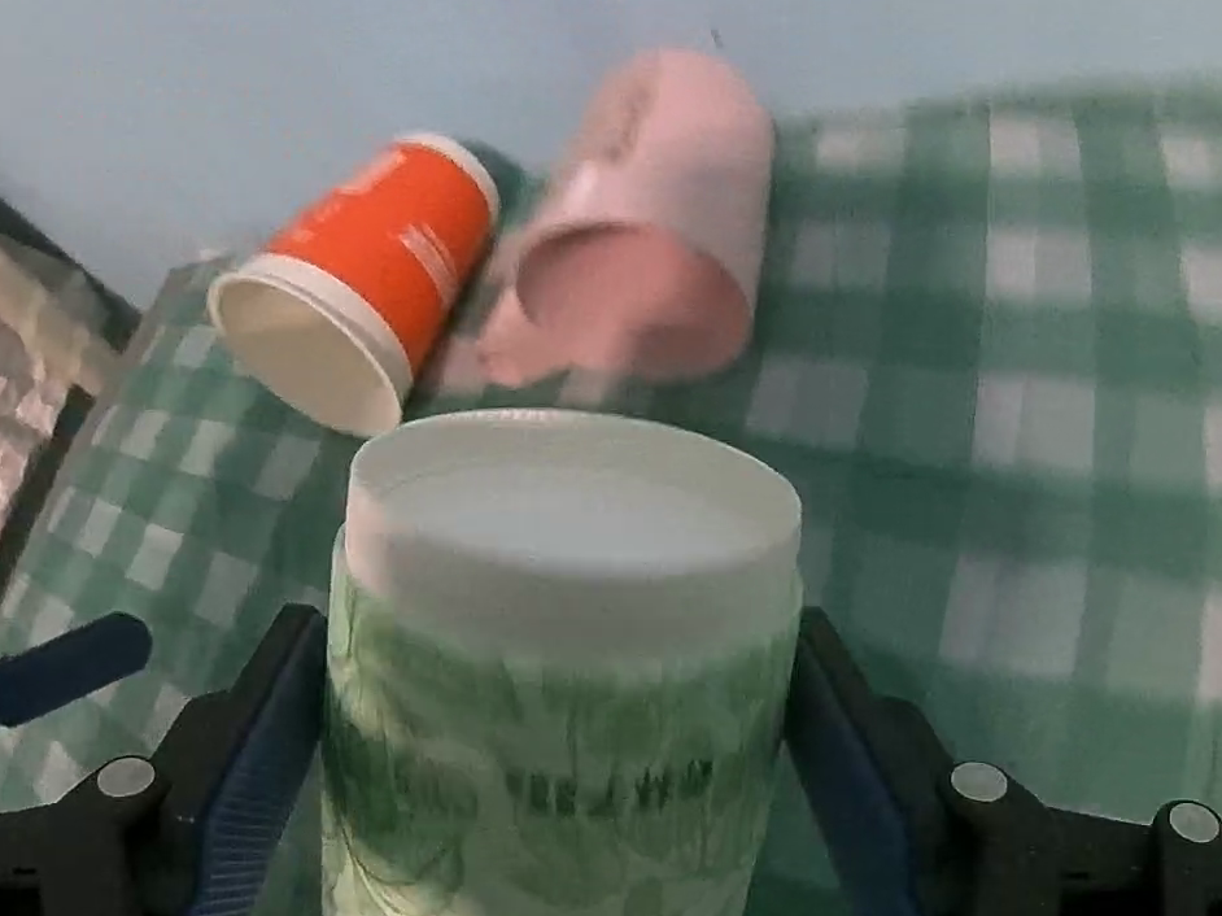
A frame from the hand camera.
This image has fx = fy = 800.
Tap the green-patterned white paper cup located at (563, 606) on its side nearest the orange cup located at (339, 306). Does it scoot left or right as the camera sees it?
right
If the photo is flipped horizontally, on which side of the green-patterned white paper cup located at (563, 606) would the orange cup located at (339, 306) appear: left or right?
right
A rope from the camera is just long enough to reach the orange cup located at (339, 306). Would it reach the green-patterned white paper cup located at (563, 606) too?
yes
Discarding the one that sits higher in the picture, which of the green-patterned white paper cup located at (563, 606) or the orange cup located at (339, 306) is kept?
the green-patterned white paper cup
